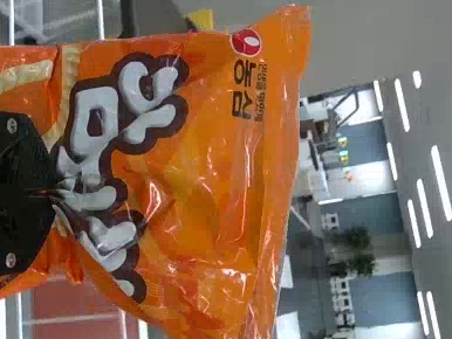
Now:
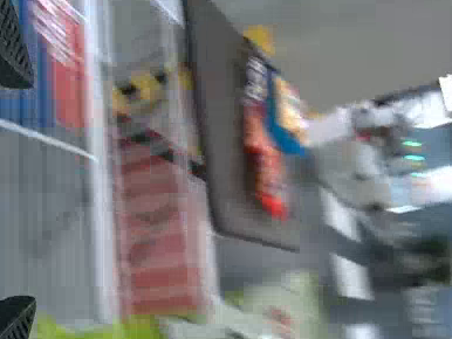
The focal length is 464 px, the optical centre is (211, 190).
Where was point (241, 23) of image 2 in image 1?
[185, 4]
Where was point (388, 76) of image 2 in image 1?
[330, 72]
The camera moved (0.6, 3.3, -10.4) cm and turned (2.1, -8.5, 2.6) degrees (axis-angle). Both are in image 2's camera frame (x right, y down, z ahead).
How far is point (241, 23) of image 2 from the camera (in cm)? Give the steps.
Match in image 1: (185, 4)
Lens distortion: small
Corrected for the turn = (185, 4) rotated by (-2.1, 8.5, -2.6) degrees = (246, 23)
Shift in x = 246 - 241 = 5 px, too small to triangulate
Depth ≈ 183.7 cm
